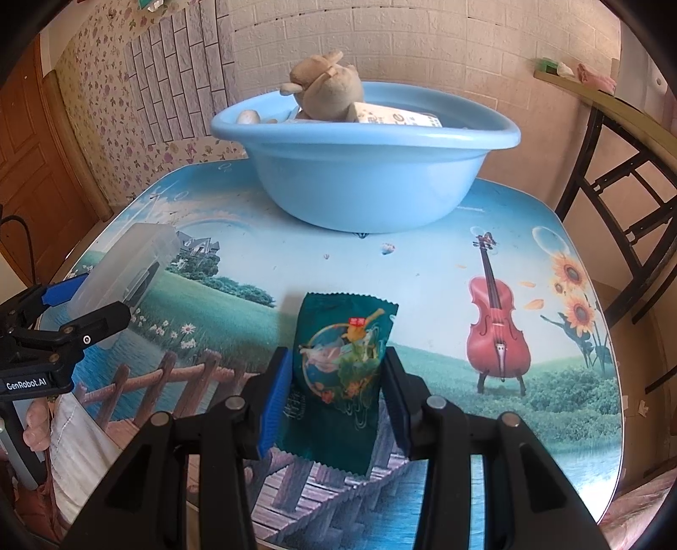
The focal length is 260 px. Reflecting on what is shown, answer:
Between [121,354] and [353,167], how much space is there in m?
0.197

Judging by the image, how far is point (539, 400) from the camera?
10.3 centimetres

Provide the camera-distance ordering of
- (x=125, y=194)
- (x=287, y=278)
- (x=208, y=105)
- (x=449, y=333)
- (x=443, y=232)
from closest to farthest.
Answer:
(x=449, y=333), (x=287, y=278), (x=443, y=232), (x=208, y=105), (x=125, y=194)

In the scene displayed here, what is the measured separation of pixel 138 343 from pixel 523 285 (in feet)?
0.919

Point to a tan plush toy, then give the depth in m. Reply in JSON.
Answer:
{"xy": [326, 89], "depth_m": 0.117}

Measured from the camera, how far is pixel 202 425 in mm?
61

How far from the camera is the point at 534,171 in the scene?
0.555 meters

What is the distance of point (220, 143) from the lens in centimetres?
83.1

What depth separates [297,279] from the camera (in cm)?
16.9

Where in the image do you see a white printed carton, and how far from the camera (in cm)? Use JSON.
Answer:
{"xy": [398, 116], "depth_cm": 13.0}

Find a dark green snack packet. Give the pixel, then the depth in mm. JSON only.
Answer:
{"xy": [343, 372], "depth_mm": 108}

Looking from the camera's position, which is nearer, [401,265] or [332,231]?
[401,265]

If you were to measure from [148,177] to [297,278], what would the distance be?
4.871 ft

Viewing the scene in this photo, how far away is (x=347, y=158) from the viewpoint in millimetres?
123

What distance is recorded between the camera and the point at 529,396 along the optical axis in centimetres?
10.6

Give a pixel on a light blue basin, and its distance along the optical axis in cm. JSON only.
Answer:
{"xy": [364, 178], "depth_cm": 13.6}

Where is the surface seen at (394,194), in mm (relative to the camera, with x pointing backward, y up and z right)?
(-147, 55, 36)

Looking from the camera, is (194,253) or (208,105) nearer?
(194,253)

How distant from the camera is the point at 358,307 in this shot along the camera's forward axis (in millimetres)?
125

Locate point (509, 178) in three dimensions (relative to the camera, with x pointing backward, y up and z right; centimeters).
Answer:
(-61.5, 32.7, 53.2)

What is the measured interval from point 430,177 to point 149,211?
32.5cm
